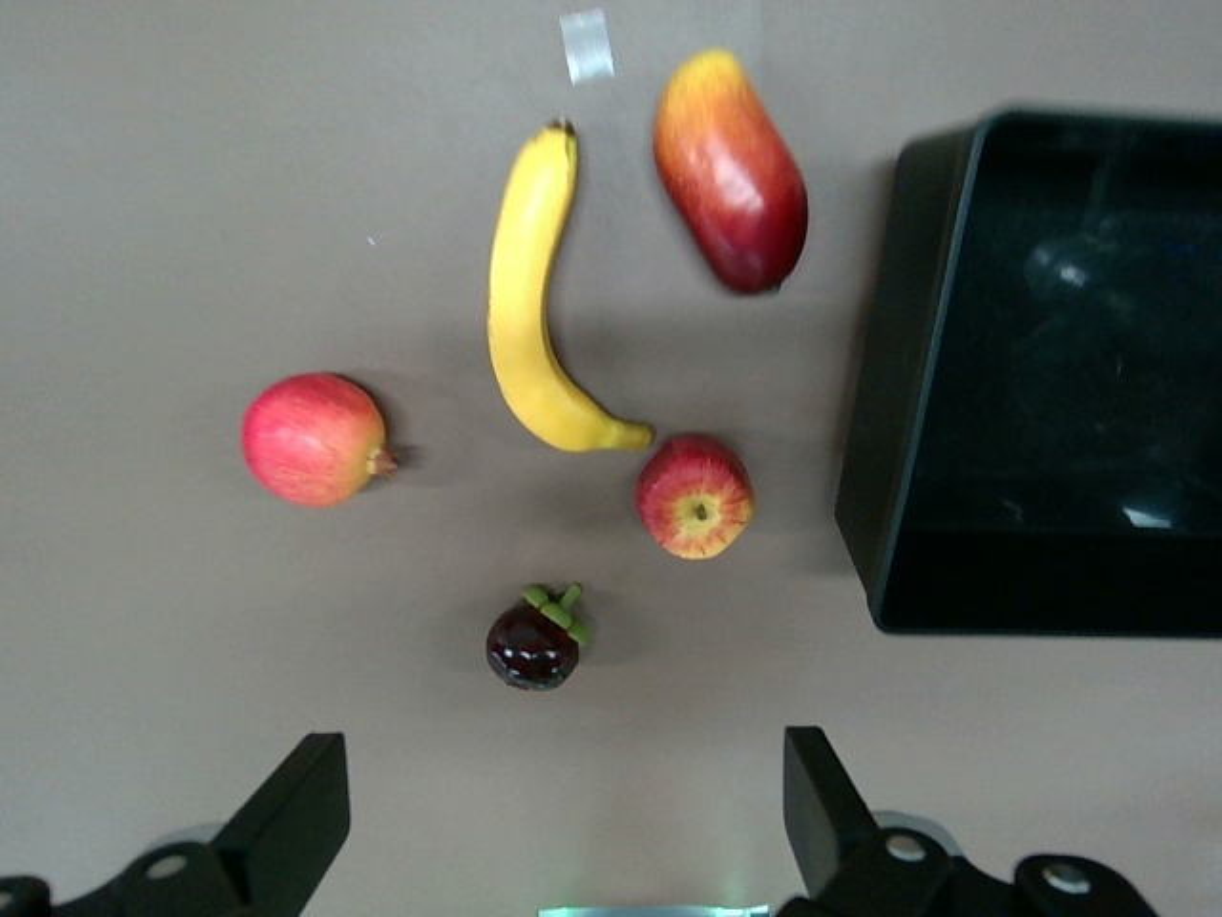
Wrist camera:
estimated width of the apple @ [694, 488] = 0.069 m
